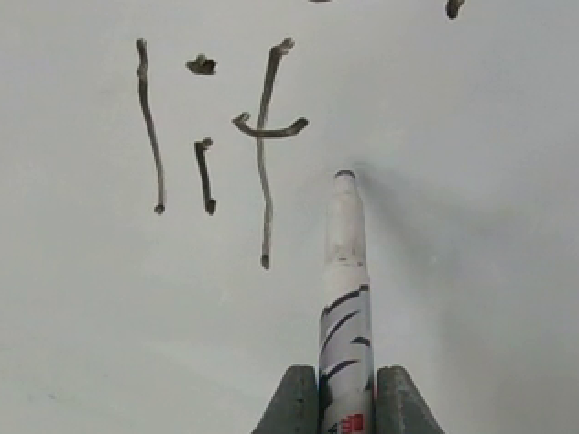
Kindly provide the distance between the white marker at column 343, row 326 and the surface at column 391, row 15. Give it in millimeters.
64 mm
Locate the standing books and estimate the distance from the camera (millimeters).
I can't see the standing books here.
